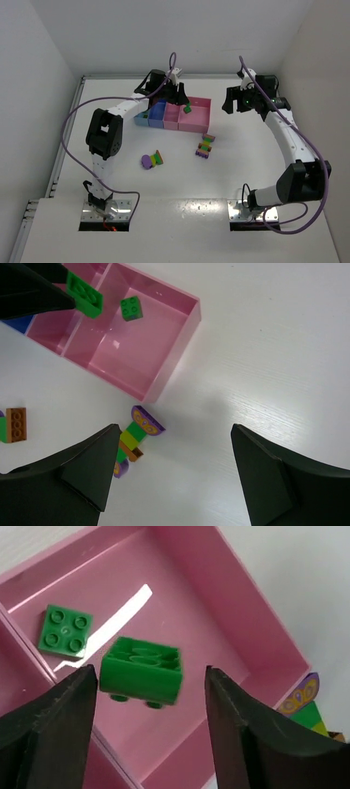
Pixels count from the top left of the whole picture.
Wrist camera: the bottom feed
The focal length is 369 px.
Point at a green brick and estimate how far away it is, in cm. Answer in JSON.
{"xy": [141, 669], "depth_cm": 14.2}
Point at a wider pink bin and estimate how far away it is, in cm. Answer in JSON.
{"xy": [172, 559], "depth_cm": 31.2}
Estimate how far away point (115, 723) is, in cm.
27.3
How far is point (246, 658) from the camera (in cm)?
31.8
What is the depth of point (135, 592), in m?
0.296
